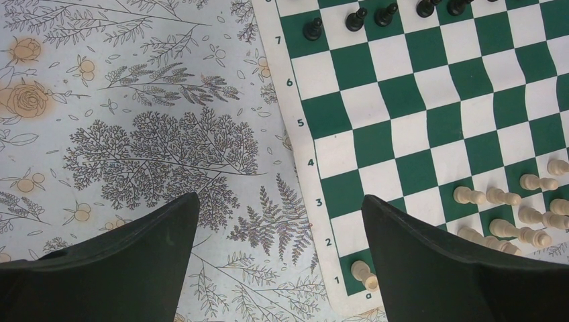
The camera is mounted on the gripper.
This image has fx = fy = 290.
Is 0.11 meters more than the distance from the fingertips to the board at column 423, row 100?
No.

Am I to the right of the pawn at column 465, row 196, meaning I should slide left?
No.

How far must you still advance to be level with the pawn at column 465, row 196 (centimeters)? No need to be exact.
Around 7 centimeters.

